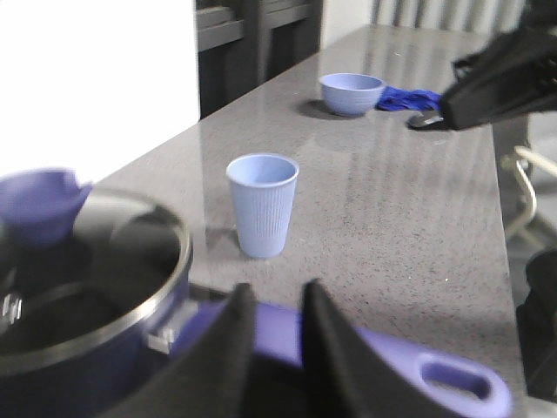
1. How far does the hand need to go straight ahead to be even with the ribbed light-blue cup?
0.347 m
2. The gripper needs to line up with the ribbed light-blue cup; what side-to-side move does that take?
left 0.015 m
